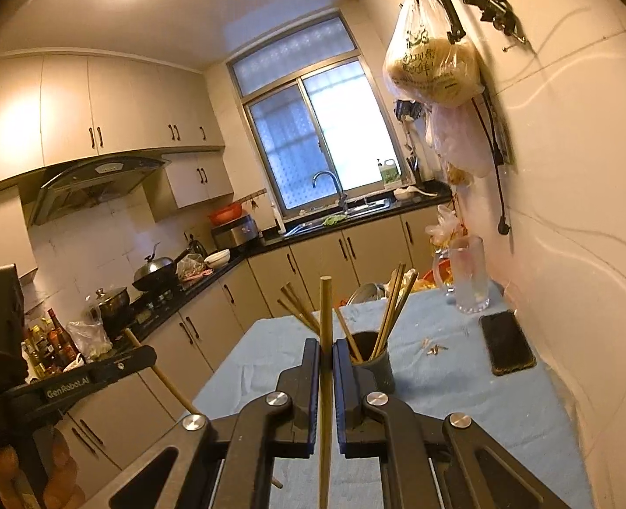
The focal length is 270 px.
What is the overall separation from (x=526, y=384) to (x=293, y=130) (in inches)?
93.08

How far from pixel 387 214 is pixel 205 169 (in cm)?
149.5

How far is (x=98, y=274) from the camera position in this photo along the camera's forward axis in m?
1.254

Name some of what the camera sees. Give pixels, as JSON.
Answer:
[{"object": "clear glass mug", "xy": [472, 273]}]

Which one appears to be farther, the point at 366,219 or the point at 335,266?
the point at 335,266

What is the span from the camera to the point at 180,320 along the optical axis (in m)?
1.217

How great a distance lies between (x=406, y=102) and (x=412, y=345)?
4.484ft

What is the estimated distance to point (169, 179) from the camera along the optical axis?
1637 mm

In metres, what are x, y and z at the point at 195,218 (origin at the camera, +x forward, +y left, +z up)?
(2.197, 1.026, 0.329)

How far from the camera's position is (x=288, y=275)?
1.848m

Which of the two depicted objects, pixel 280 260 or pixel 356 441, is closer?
pixel 356 441

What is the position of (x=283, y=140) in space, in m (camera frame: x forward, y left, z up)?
(2.255, 0.268, 1.019)

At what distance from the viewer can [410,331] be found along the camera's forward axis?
524 mm

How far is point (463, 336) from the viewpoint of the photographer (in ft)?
1.444

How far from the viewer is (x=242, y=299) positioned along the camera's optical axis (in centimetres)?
174.0

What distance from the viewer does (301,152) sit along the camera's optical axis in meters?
2.241

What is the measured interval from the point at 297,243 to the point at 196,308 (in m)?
0.752

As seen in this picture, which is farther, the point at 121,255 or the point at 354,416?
the point at 121,255
